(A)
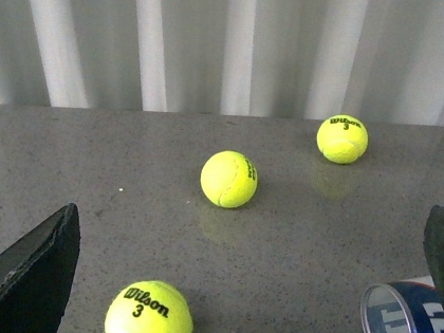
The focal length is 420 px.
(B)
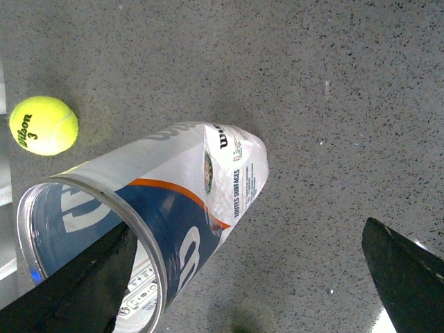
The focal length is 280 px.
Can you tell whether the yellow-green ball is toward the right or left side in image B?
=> left
